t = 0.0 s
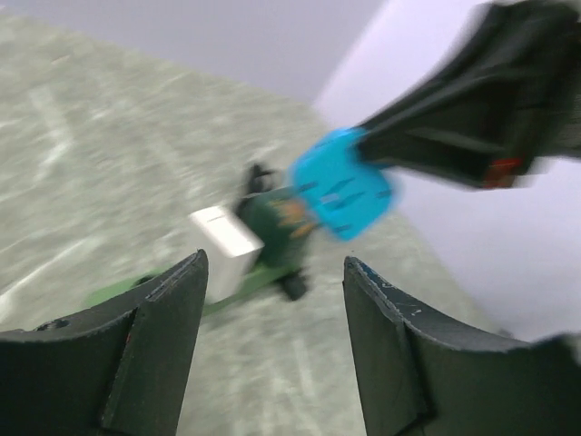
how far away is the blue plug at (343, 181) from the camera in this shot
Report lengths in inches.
~8.7 inches
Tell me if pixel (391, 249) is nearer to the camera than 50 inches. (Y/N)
Y
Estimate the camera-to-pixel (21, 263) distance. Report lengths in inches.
~10.7 inches
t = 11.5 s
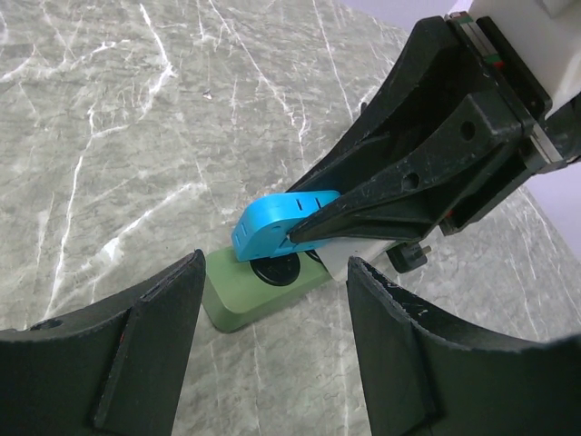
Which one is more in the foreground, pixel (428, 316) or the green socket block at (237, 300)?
pixel (428, 316)
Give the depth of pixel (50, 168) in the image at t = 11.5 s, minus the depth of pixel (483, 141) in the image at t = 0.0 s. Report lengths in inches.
1.3 inches
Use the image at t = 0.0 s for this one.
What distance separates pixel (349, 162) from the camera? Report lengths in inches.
~8.5 inches
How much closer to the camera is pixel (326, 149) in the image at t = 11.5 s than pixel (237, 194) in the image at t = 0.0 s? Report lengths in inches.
3.7 inches
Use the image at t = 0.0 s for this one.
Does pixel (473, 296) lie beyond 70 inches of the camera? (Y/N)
N
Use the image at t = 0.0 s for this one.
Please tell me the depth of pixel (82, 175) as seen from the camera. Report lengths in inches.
~14.3 inches
